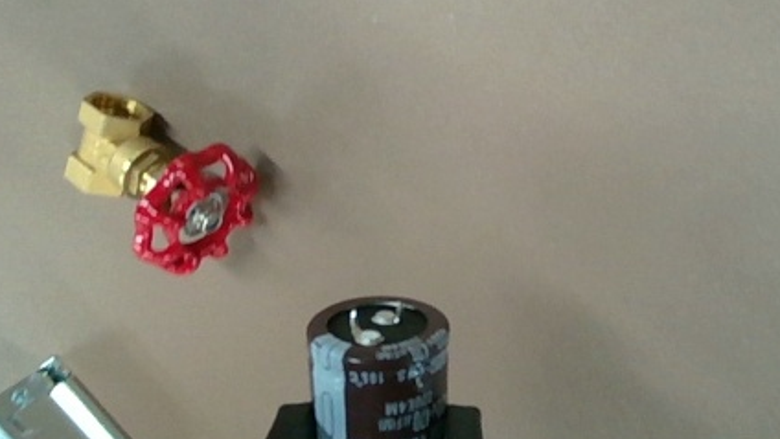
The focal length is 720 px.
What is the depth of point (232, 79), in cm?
27.0
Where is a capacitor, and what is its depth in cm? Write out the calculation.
Location: (381, 346)
Opposite edges: (317, 420), (444, 420)
Size in pixels = 444 − 317 = 127 px
True size ≈ 2.6 cm
Distance = focal length × true size / size in pixels = 720 × 2.6 / 127 = 14.7 cm
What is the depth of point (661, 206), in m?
0.243
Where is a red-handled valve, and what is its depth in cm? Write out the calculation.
Location: (188, 213)
Opposite edges: (153, 263), (238, 157)
Size in pixels = √((238 − 153)² + (263 − 157)²) = 136 px
True size ≈ 4.7 cm
Distance = focal length × true size / size in pixels = 720 × 4.7 / 136 = 24.9 cm
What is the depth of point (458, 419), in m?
0.152
